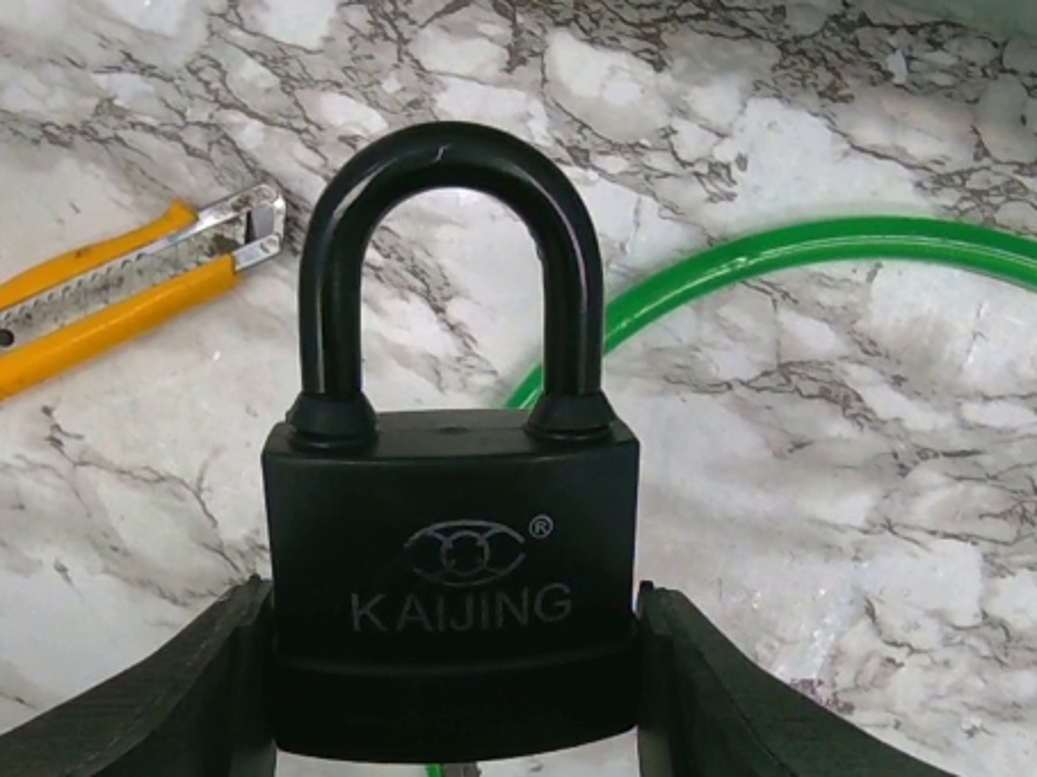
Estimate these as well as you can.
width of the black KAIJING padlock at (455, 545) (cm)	5.1
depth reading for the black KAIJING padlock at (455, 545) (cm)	12.3
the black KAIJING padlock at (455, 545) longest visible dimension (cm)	8.9
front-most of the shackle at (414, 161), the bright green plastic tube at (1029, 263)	shackle
